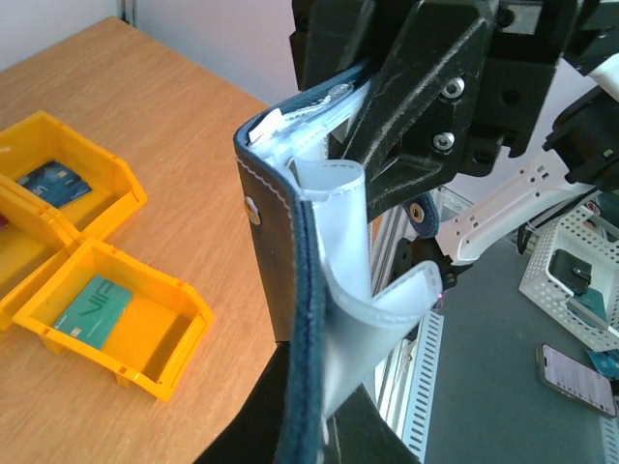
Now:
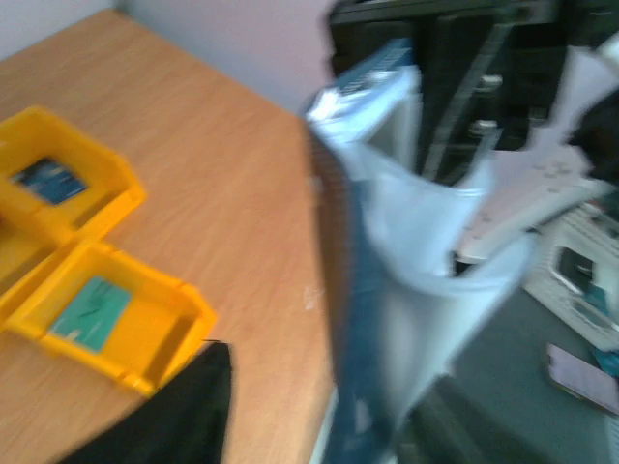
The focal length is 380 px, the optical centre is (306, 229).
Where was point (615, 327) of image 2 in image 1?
[609, 328]
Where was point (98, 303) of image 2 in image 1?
[100, 301]
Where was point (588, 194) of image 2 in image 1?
[572, 197]
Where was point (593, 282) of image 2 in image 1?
[590, 285]
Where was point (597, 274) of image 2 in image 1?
[593, 276]
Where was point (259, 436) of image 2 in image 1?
hidden
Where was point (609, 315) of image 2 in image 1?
[604, 317]
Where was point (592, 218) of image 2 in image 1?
[587, 221]
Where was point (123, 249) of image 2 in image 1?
[125, 250]
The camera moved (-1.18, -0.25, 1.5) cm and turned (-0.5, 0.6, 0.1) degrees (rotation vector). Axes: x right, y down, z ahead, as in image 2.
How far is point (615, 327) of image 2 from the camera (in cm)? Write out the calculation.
Match in image 1: (609, 328)
Lens distortion: small
With the camera's turn undone = (609, 328) rotated by (0.5, -0.6, -0.1) degrees = (602, 323)
Shift in x = 602 − 615 = -13 px
Pixels from centre = 602 − 306 = 296 px
Depth = (focal length × move right − pixels from centre × move ahead) / shift = (380 × (-1.18) − 296 × 1.5) / (-13) = (-448.4 − 444) / (-13) = -892.4 / (-13) = 68.6 cm
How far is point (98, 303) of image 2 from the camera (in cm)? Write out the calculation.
Match in image 1: (100, 301)
Lens distortion: small
With the camera's turn undone = (100, 301) rotated by (0.5, -0.6, -0.1) degrees = (95, 298)
Shift in y = 298 − 303 = -5 px, too small to triangulate
Depth ≈ 47.0 cm
